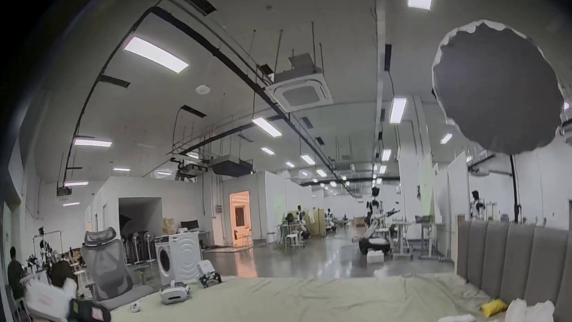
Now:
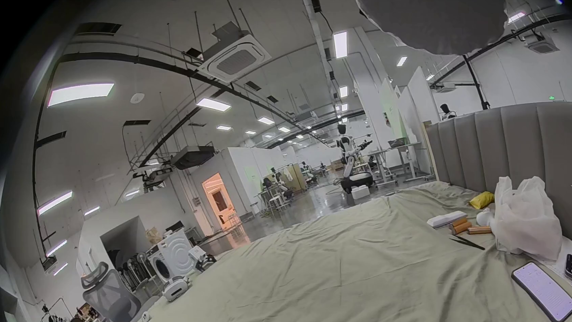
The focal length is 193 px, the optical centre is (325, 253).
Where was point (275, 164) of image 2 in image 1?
[302, 202]
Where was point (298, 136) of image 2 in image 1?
[332, 183]
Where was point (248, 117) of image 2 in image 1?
[293, 150]
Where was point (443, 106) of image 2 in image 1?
[475, 192]
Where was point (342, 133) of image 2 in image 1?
[374, 195]
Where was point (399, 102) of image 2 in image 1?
[435, 180]
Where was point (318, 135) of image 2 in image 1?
[350, 188]
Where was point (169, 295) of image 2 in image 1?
[166, 298]
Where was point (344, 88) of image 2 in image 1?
[388, 151]
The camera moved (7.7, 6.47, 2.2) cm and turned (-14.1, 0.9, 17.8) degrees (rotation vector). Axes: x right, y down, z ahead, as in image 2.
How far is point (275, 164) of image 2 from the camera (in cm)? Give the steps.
Match in image 1: (302, 202)
Lens distortion: too large to triangulate
Depth ≈ 671.2 cm
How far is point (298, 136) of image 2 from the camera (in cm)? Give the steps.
Match in image 1: (332, 183)
Lens distortion: too large to triangulate
Depth ≈ 633.2 cm
